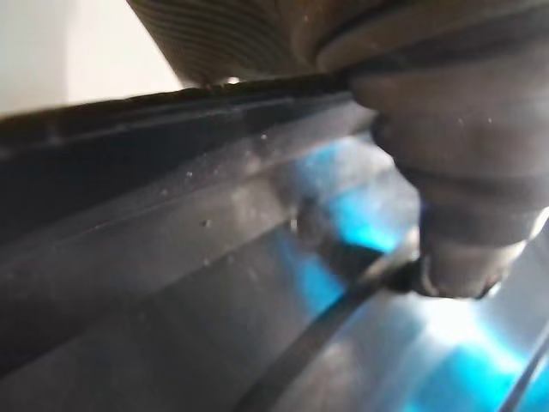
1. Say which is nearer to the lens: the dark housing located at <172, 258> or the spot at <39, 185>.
The spot at <39, 185> is closer to the camera.
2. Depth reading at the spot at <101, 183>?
About 8.4 cm.
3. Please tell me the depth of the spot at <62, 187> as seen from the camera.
Approximately 7.5 cm.
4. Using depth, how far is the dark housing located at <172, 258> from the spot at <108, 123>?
It's about 6.1 cm.
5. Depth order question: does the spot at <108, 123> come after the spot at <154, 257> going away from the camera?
nope
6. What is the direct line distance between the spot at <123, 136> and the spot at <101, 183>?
Around 1.9 cm.
